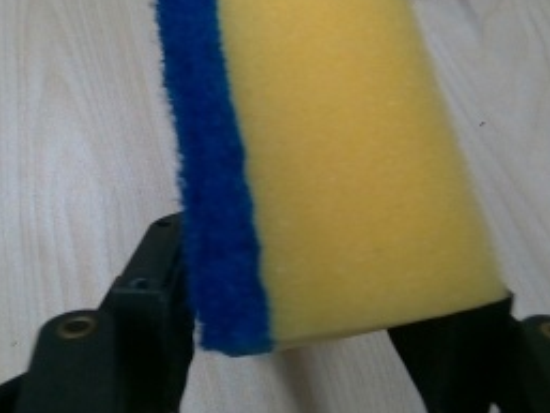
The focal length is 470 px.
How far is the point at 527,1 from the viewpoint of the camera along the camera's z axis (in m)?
0.194

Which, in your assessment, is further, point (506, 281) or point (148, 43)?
point (148, 43)

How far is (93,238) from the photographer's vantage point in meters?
0.167

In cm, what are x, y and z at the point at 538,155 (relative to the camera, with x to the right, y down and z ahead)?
(9.5, -1.9, 17.5)

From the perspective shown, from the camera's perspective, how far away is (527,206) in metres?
0.169

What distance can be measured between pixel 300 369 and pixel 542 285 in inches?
3.38

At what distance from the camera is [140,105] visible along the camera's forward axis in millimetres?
182

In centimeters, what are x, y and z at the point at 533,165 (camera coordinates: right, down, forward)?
(9.3, -1.5, 17.4)

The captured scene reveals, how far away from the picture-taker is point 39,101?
0.602 ft

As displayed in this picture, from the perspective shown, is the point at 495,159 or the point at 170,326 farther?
the point at 495,159

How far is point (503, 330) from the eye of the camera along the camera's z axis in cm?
7.3

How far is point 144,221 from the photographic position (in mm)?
169

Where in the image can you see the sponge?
[324, 148]

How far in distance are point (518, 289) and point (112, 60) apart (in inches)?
6.90

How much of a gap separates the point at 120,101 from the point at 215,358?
0.106m

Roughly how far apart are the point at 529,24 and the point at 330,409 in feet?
0.541

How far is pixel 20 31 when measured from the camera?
0.636 ft

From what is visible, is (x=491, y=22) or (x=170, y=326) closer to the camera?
(x=170, y=326)
